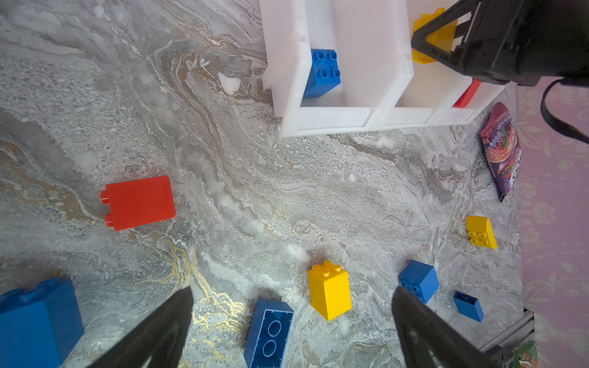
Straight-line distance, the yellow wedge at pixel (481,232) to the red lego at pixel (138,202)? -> Approx. 52.1 centimeters.
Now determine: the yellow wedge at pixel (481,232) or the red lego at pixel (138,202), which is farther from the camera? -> The yellow wedge.
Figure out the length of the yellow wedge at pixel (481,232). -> Approx. 5.7 centimeters.
